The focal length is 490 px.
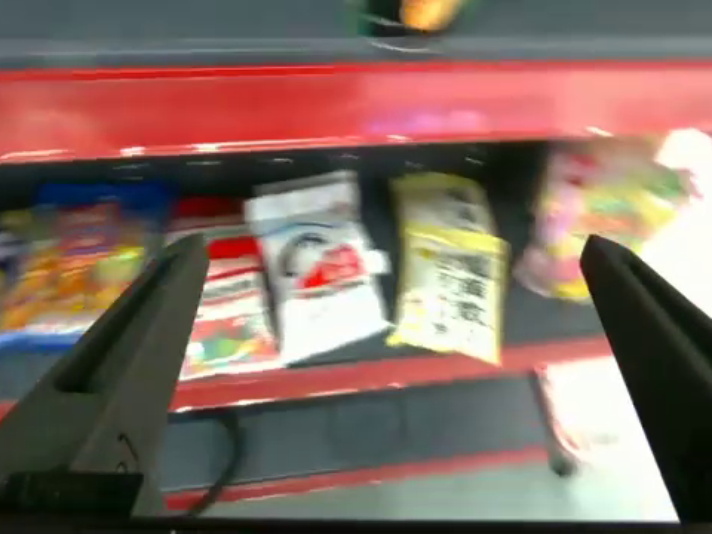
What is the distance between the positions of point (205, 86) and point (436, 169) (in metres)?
0.578

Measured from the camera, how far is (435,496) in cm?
91.7

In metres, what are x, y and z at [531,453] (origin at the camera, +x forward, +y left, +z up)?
(0.966, -0.348, -0.368)

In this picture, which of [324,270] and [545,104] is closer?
[545,104]

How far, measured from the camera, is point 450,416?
0.981 m

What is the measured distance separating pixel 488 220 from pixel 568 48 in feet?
1.578

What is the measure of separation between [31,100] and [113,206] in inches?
18.30

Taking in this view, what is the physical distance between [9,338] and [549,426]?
930 millimetres

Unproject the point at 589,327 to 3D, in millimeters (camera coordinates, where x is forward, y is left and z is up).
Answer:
(702, -335, -86)

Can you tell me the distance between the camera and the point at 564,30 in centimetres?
26.5

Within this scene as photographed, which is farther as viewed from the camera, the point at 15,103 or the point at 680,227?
the point at 680,227

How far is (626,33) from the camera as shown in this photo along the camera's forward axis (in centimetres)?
26.8

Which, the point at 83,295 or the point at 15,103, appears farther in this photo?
the point at 83,295

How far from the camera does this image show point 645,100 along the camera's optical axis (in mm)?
274

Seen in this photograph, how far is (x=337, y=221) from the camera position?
65.1 centimetres

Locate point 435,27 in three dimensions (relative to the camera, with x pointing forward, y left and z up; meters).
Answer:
(0.236, -0.038, 0.115)

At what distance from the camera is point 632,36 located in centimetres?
26.6

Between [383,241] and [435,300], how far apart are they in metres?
0.120

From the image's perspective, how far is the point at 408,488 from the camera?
0.917 metres

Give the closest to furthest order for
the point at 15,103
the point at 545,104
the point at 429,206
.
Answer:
the point at 15,103 < the point at 545,104 < the point at 429,206

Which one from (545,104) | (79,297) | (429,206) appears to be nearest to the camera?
(545,104)

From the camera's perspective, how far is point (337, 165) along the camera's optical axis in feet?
2.395

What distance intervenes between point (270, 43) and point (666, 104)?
22.2cm
